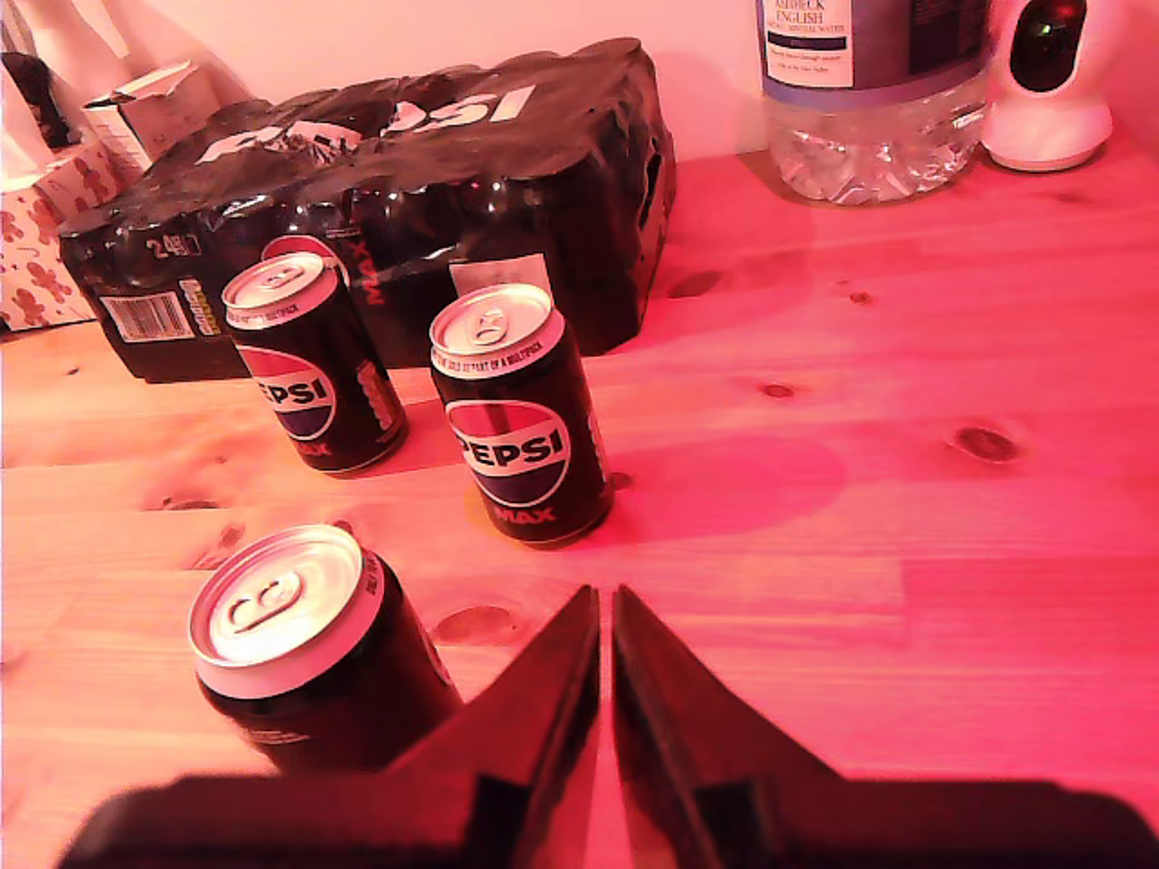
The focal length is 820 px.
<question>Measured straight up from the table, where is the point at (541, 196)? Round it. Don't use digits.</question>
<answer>Eleven centimetres</answer>
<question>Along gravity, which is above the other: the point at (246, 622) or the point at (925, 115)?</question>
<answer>The point at (246, 622)</answer>
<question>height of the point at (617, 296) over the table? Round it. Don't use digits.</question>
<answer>Three centimetres</answer>
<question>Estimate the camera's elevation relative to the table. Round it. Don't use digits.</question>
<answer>Twenty-nine centimetres</answer>
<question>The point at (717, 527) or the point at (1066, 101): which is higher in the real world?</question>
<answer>The point at (1066, 101)</answer>
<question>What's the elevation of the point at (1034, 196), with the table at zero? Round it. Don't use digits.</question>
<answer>Zero centimetres</answer>
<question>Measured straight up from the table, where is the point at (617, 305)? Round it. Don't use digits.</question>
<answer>Three centimetres</answer>
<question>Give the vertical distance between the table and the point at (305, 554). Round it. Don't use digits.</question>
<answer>Thirteen centimetres</answer>
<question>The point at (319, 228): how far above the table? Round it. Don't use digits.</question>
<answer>Ten centimetres</answer>
